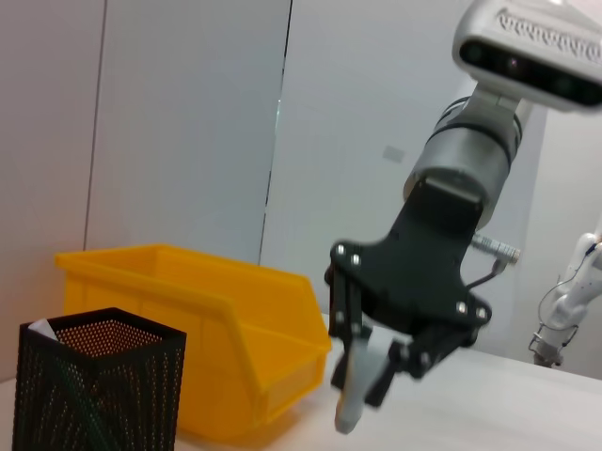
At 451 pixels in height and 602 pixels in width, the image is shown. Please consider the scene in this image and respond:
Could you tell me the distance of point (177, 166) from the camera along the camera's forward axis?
0.712 m

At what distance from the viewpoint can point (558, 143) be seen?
2.429 meters

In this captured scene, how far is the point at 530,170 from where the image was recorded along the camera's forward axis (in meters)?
0.830

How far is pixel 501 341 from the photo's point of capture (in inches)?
33.84

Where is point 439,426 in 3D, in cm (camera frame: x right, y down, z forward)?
(13.8, 18.9, 55.0)

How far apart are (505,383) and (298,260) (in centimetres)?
38.2

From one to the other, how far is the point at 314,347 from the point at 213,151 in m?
0.351

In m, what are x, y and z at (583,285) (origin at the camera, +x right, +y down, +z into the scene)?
(0.913, 0.181, 1.830)

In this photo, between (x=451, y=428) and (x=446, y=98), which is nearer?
(x=451, y=428)

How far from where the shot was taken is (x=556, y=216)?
245.4cm

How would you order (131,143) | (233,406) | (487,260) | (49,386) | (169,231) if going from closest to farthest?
(49,386), (233,406), (131,143), (169,231), (487,260)

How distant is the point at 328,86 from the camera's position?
91.4 centimetres

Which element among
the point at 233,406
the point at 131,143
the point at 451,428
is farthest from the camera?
the point at 131,143

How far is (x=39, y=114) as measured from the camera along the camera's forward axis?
513 mm

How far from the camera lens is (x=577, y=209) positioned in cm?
242.1

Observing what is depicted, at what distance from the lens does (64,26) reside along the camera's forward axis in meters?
0.523

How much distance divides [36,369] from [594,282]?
1.829 metres

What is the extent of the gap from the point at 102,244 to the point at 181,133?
176 millimetres

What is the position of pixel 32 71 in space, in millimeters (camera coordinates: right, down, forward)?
(-226, -135, 499)

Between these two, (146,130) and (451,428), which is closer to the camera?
(451,428)

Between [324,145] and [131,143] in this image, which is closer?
[131,143]

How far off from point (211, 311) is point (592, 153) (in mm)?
2361

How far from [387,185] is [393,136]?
76 millimetres
